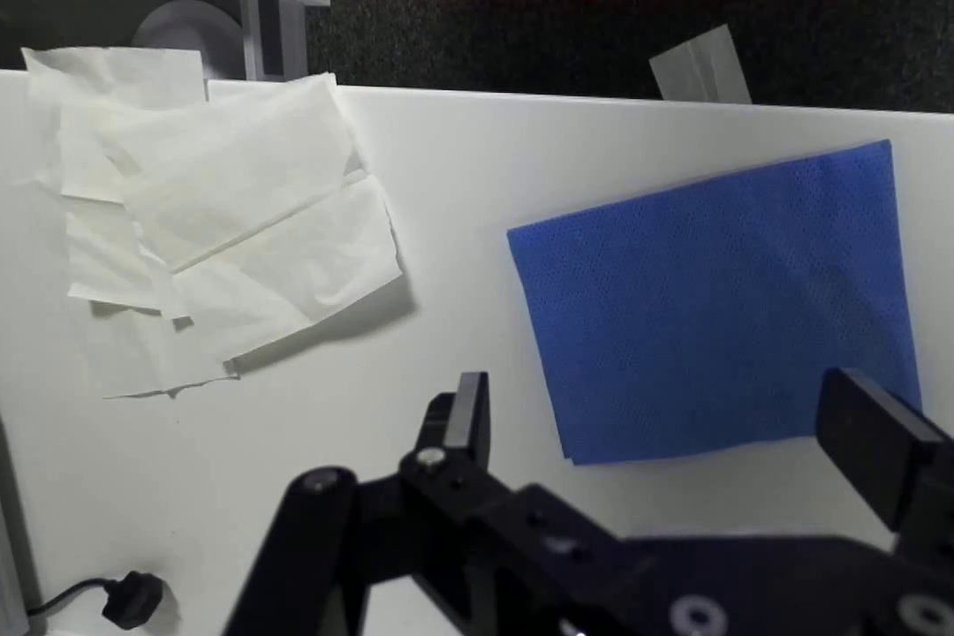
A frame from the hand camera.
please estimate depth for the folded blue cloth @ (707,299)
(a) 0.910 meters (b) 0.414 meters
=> (b)
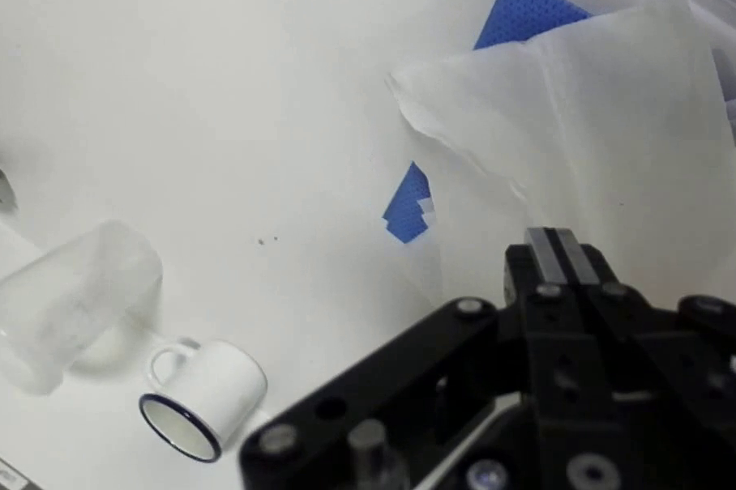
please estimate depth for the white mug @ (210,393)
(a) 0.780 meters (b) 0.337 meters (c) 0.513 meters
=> (c)
